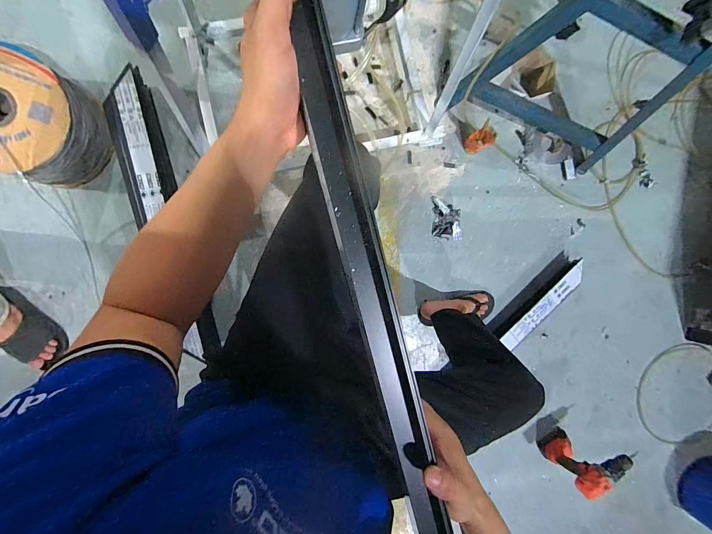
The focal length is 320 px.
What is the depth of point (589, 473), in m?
1.052
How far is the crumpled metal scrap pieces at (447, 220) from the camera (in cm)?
107.4
